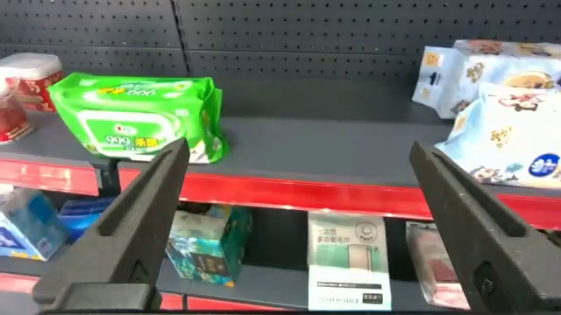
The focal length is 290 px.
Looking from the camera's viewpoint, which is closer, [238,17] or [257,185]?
[257,185]

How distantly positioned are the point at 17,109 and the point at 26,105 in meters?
0.066

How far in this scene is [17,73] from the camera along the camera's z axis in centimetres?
45.3

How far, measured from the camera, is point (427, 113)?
477mm

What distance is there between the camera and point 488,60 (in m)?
0.396

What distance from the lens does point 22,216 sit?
0.644 metres

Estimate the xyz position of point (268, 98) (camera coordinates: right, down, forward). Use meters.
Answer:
(-0.021, -0.120, 0.531)

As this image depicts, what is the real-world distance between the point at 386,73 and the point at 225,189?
39.6cm

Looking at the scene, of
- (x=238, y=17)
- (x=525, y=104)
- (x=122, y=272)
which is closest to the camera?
(x=122, y=272)

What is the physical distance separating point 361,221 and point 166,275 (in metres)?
0.475

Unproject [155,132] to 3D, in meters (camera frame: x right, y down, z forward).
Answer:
(-0.151, -0.038, 0.350)

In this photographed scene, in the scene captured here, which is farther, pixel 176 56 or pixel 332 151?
pixel 176 56

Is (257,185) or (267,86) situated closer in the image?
(257,185)

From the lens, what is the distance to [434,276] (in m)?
0.642

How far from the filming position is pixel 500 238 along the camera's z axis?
0.252 feet

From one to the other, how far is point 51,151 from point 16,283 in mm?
541

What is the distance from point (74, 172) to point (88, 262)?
15.91 inches

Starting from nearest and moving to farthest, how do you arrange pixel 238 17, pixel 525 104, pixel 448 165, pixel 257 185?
pixel 448 165 → pixel 525 104 → pixel 257 185 → pixel 238 17

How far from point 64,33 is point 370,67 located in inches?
25.19

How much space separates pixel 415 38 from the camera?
528 mm

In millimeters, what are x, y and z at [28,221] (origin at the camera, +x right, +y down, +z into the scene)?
(-574, 132, 658)

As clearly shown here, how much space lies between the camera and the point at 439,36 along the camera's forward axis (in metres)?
0.521

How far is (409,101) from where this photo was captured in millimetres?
505
